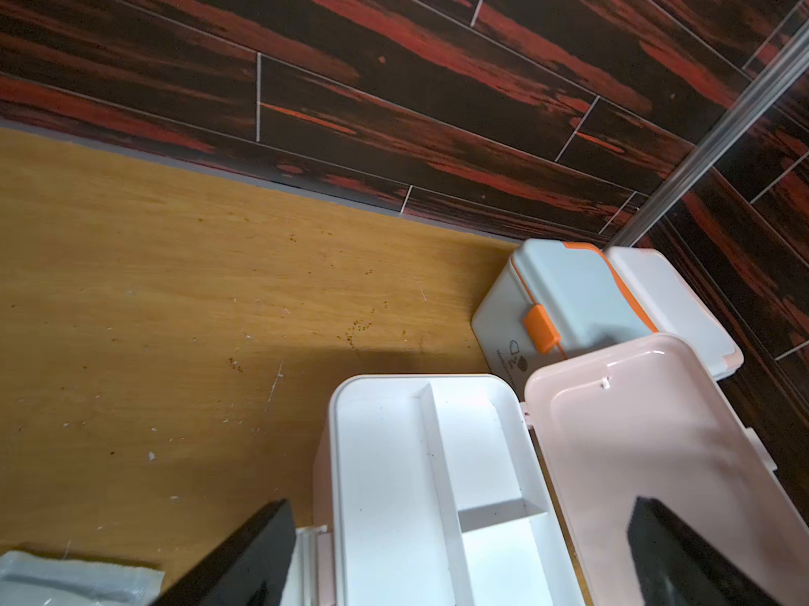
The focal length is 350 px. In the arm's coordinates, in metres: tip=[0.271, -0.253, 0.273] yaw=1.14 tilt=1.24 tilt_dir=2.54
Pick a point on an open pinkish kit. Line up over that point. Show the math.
Open pinkish kit: pixel (392, 479)
Where the gripper would land: (342, 587)
Error right in the picture ≈ 0.025 m
Error up in the picture ≈ 0.061 m
Picture right, in the arm's axes = (cos(yaw), sin(yaw)) = (cos(1.14), sin(1.14)) = (0.418, 0.909)
Picture up, in the arm's axes = (-sin(yaw), cos(yaw)) = (-0.909, 0.418)
Move = error right · picture right + error up · picture up = 0.025 · (0.418, 0.909) + 0.061 · (-0.909, 0.418) = (-0.045, 0.048) m
Goal = tip + move = (0.271, -0.253) + (-0.045, 0.048) = (0.226, -0.205) m
Length of the move = √((-0.045)² + 0.048²) = 0.066 m
Lined up to begin with (within 0.02 m)? 0.066 ≥ 0.02, so no
